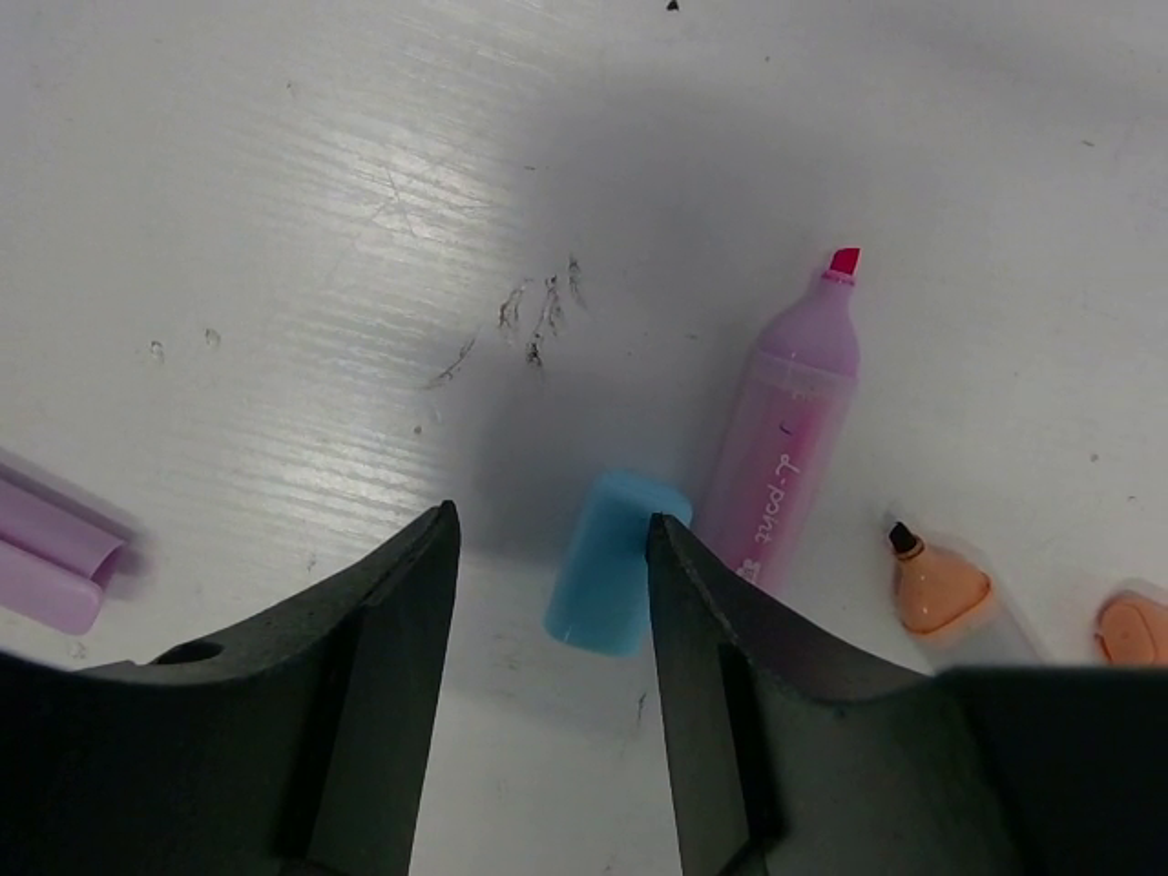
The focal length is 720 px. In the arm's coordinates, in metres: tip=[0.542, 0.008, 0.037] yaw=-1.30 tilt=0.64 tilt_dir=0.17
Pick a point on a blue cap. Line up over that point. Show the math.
Blue cap: at (612, 584)
Spot straight below the gripper: (551, 496)
Gap right in the image ~ 0.013 m
Gap up in the image ~ -0.016 m
Image right, in the arm's axes = (cos(yaw), sin(yaw)) = (cos(-1.30), sin(-1.30)) = (0.267, -0.964)
Image up, in the arm's axes = (-sin(yaw), cos(yaw)) = (0.964, 0.267)
Move = gap right * image right + gap up * image up = 0.013 * (0.267, -0.964) + (-0.016) * (0.964, 0.267) = (-0.012, -0.017) m
New position = tip + move = (0.542, 0.008) + (-0.012, -0.017) = (0.530, -0.009) m
Length of the move = sqrt((-0.012)**2 + (-0.017)**2) = 0.021 m
Lined up before moving (within 0.02 m)? 0.021 >= 0.02, so no
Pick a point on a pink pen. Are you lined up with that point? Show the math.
Pink pen: at (785, 440)
Spot straight below the gripper: (551, 496)
Gap right in the image ~ 0.050 m
Gap up in the image ~ 0.016 m
Image right, in the arm's axes = (cos(yaw), sin(yaw)) = (cos(-1.30), sin(-1.30)) = (0.267, -0.964)
Image up, in the arm's axes = (-sin(yaw), cos(yaw)) = (0.964, 0.267)
Move = gap right * image right + gap up * image up = 0.050 * (0.267, -0.964) + 0.016 * (0.964, 0.267) = (0.029, -0.044) m
New position = tip + move = (0.542, 0.008) + (0.029, -0.044) = (0.571, -0.036) m
Length of the move = sqrt(0.029**2 + (-0.044)**2) = 0.053 m
Lined up (within 0.02 m)? 0.053 >= 0.02, so no
